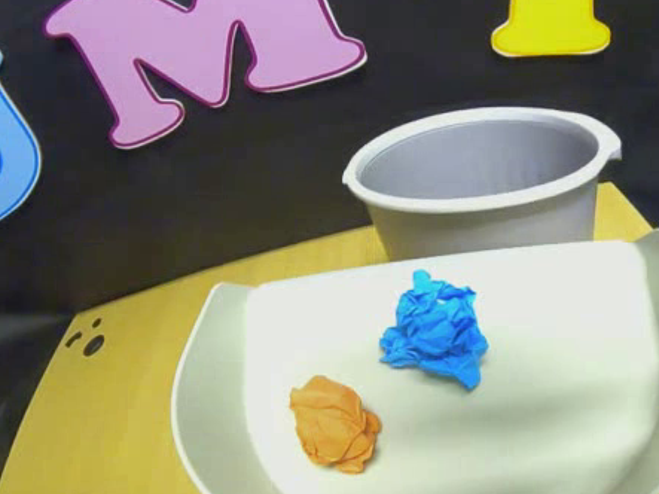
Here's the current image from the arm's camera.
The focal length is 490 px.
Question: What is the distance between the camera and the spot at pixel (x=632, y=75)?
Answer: I'd estimate 52.0cm.

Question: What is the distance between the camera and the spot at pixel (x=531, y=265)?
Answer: I'd estimate 18.6cm.

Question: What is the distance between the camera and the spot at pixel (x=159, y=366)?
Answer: I'd estimate 61.0cm.

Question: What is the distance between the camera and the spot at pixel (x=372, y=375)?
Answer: I'd estimate 18.6cm.

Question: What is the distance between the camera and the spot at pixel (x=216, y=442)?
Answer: I'd estimate 16.2cm.

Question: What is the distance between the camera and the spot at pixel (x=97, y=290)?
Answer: I'd estimate 77.7cm.

